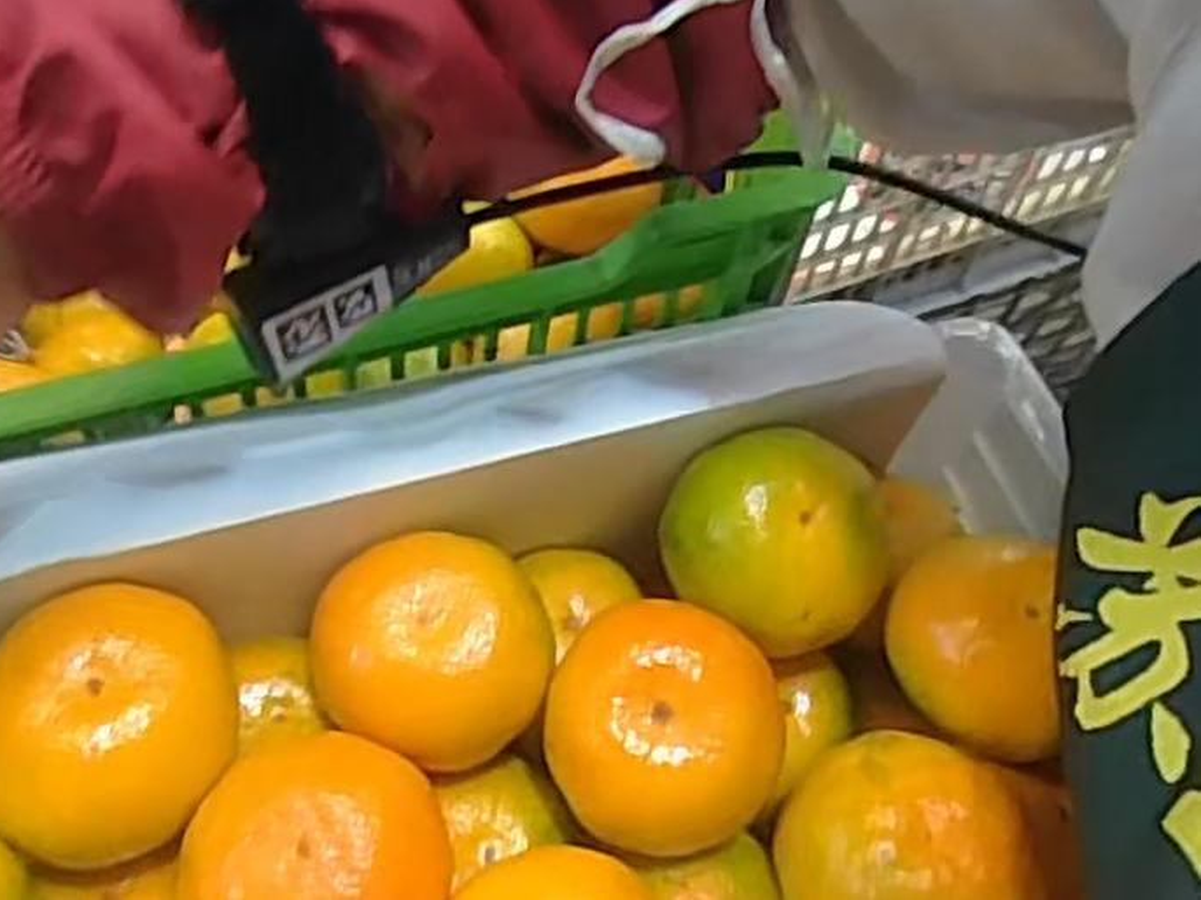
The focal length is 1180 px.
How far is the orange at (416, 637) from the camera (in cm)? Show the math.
Edges: (309, 651), (554, 651)
Physical size ~ 7.0 cm
Size in the image = 554 - 309 = 245 px
Distance from the camera = focal length * physical size / size in the image = 1180 * 7.0 / 245 = 33.7 cm
